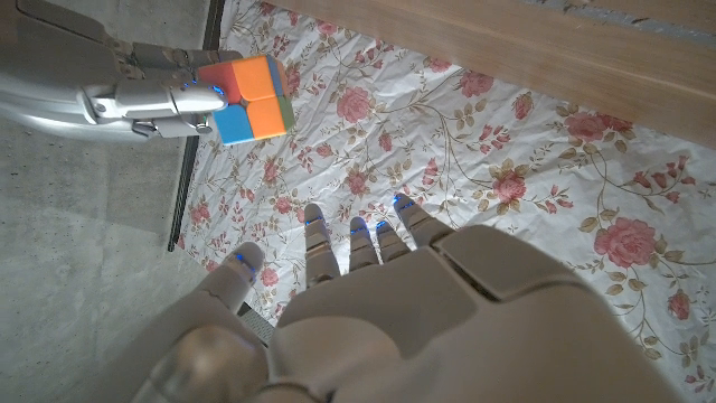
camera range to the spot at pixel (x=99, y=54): 19.6 cm.
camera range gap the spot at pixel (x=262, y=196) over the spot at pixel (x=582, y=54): 46.0 cm.
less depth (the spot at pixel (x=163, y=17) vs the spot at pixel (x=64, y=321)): The spot at pixel (x=163, y=17).
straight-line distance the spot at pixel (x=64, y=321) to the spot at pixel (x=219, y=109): 114.6 cm.
